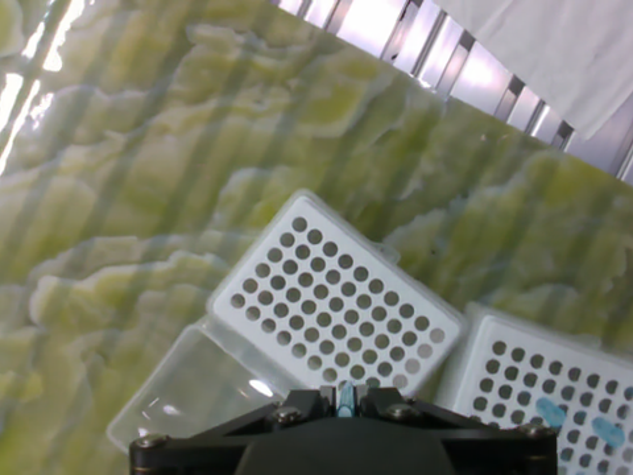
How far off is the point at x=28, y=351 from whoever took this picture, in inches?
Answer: 14.9 in
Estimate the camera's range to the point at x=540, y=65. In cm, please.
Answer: 35.8 cm
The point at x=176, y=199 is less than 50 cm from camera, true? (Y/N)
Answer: Y
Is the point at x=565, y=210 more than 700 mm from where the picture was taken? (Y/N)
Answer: N
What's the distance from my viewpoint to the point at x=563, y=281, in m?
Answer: 0.360 m
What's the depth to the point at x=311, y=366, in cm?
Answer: 31.2 cm
